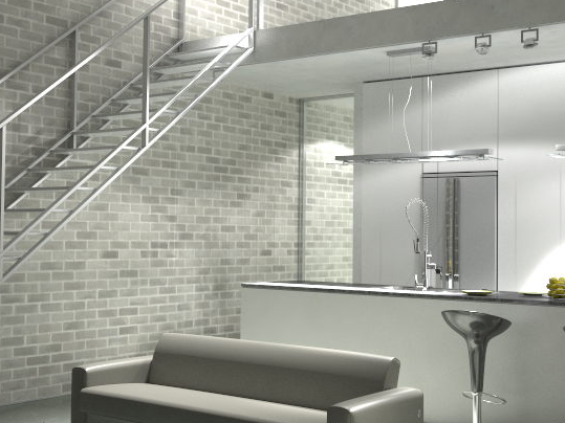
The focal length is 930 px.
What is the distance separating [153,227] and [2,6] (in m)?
2.56

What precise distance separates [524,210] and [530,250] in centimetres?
36

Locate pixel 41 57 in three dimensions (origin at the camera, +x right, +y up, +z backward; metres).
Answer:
(-2.03, 1.30, -7.67)

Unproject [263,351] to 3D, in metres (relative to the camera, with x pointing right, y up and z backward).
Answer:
(-0.12, -0.89, -5.94)

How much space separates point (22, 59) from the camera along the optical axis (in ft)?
24.6

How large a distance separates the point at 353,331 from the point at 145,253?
2295 mm

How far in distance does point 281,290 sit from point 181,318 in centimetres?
165

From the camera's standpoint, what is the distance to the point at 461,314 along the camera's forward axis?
247 inches

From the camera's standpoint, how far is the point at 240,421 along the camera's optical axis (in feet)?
16.8

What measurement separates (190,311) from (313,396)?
3.81m

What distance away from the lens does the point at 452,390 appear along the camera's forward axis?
23.0ft

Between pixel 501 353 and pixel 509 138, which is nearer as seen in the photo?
pixel 501 353

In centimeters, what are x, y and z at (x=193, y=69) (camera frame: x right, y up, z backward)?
(-83, 132, -861)

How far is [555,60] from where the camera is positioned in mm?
8548

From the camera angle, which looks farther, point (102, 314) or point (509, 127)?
point (509, 127)

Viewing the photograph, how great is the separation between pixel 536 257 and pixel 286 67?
2859 mm

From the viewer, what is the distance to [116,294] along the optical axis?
840 cm

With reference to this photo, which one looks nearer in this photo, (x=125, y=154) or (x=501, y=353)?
(x=501, y=353)

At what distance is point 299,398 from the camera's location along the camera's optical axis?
5.66m

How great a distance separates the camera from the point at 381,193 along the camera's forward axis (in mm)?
9533

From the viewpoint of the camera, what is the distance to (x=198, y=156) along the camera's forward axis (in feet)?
30.8

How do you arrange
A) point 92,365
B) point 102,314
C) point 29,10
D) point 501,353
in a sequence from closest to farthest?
point 92,365
point 501,353
point 29,10
point 102,314

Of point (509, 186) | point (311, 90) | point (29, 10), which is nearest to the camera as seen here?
point (29, 10)
